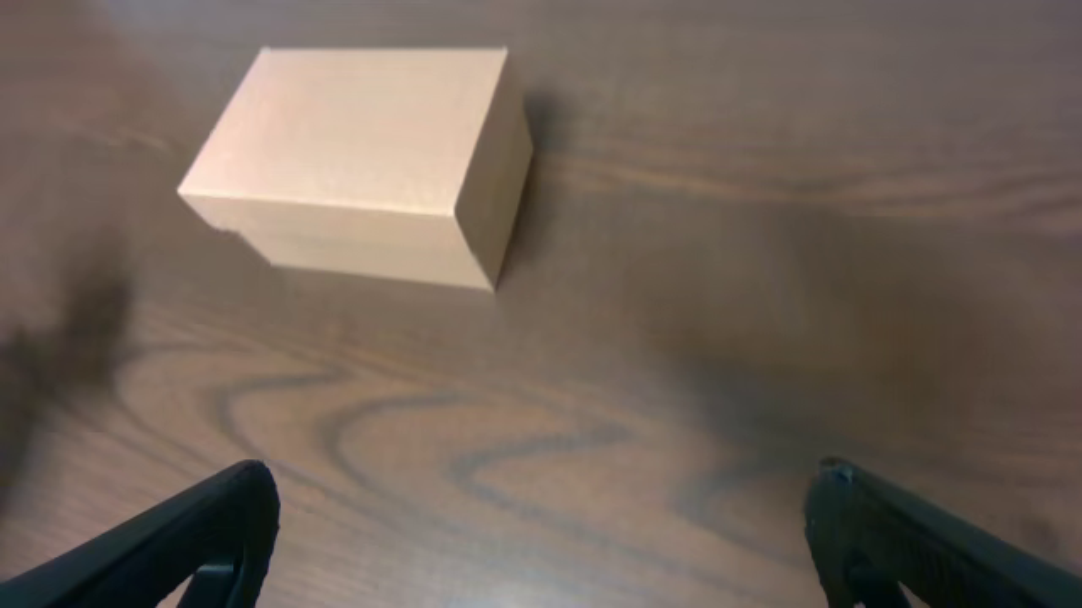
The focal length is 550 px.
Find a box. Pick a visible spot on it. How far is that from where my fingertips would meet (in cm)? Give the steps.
Where the fingertips would meet: at (534, 503), depth ~ 9.5 cm
Box: at (359, 169), depth ~ 32.9 cm
Forward = object depth - fingertip depth = 32.9 - 9.5 = 23.4 cm
Right of the fingertips ~ -10.6 cm
Down from the fingertips ~ -11.4 cm
Distance = sqrt(forward**2 + right**2 + down**2) = sqrt(23.4**2 + (-10.6)**2 + (-11.4)**2) = 28.1 cm
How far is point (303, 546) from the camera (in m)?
0.337
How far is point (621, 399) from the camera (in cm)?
34.3
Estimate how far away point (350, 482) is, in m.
0.350
